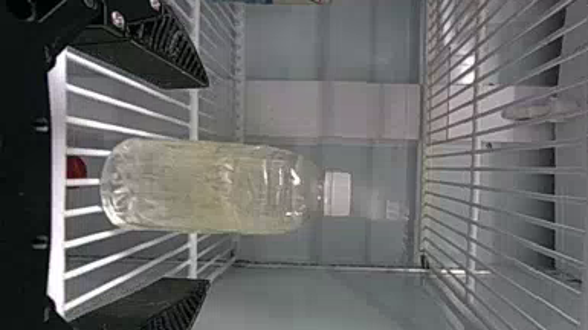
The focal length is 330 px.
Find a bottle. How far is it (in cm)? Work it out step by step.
Position in the image: (182, 187)
Edges: (101, 183), (321, 191)
Apparent size = √((321 - 101)² + (191 - 183)²) = 220 px
Actual size ≈ 13.6 cm
Depth = focal length · actual size / apparent size = 330 · 13.6 / 220 = 20.4 cm
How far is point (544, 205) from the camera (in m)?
0.50
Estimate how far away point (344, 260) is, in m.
0.53
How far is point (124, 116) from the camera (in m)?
0.49
